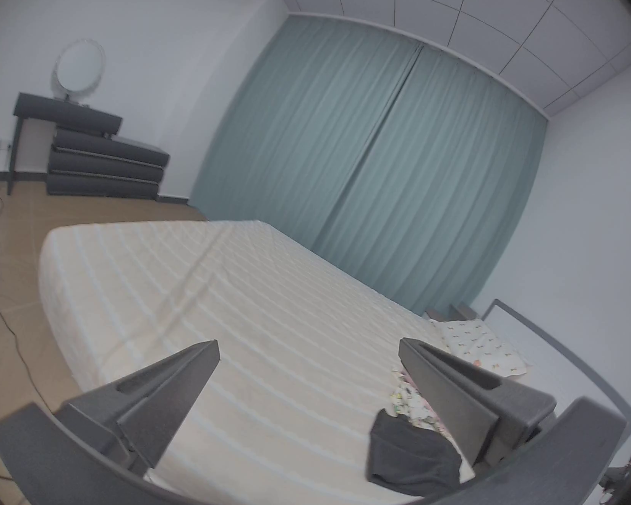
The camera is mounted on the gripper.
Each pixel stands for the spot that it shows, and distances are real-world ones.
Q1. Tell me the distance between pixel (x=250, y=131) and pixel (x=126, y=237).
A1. They're about 1.87 metres apart.

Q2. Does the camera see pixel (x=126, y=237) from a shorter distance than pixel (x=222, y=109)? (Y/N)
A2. Y

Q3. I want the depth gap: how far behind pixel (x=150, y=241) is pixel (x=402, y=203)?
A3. I'd say 1.07 metres.

